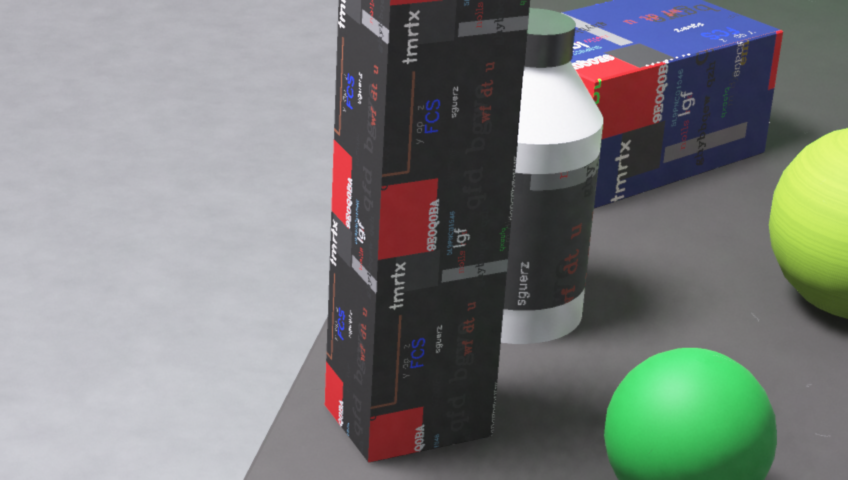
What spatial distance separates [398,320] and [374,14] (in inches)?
4.15

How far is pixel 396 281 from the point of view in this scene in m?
0.567

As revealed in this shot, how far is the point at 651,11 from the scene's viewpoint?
33.38 inches

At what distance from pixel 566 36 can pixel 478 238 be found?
0.105 meters

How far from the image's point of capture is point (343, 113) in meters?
0.569

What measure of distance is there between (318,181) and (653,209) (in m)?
1.755

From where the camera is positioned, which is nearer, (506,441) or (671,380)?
(671,380)

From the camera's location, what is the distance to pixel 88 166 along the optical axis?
2.533 meters

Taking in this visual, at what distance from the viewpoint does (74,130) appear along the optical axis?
2649 millimetres

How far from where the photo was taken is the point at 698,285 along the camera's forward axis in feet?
2.394

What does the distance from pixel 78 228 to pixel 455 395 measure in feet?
5.961

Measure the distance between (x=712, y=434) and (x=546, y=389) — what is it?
11.3 centimetres

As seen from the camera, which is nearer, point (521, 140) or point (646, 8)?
point (521, 140)

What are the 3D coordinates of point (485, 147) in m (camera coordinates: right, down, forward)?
(0.020, -0.030, 0.559)

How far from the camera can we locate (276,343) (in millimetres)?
2100

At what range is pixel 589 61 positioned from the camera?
2.557ft

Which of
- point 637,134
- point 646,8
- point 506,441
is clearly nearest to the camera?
point 506,441

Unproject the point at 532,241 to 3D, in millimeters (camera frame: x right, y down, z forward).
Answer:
(41, 1, 657)

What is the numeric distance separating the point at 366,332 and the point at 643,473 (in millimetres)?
103

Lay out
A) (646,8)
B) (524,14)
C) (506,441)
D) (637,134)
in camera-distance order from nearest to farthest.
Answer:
(524,14) → (506,441) → (637,134) → (646,8)

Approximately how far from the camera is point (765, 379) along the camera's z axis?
662 mm

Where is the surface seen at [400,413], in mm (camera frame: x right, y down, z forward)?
(-8, 60, 592)
